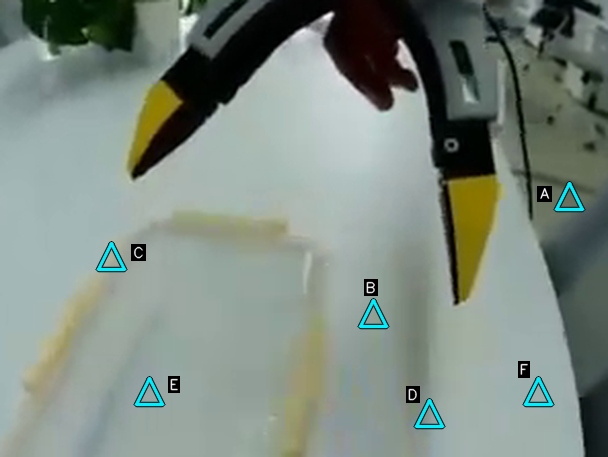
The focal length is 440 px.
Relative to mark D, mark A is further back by one thousand six hundred fourteen millimetres.
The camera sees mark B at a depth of two hundred eighty-five millimetres.
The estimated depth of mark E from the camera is two hundred twenty-eight millimetres.
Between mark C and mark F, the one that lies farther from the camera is mark C.
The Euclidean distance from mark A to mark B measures two thousand twenty-four millimetres.
